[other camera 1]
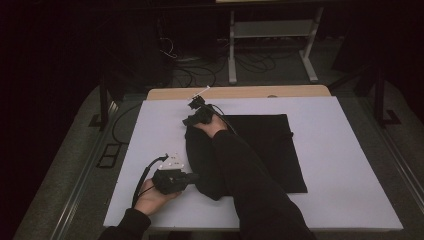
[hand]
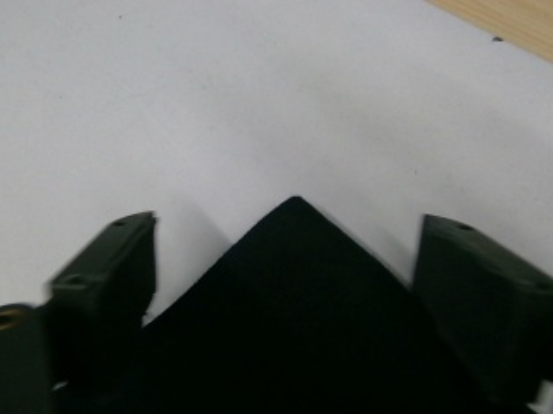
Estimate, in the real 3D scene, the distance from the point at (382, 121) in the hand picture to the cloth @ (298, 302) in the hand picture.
~7.0cm.
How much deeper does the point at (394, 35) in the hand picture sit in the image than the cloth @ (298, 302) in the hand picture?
~4.6cm.
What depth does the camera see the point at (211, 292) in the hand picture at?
~10.7cm.
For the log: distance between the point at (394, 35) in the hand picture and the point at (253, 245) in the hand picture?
~10.3cm.
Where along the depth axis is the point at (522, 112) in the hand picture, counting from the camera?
~13.0cm.
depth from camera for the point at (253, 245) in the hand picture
~11.3cm.
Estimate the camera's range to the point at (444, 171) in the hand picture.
~12.2cm.
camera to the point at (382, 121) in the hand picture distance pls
~13.2cm.
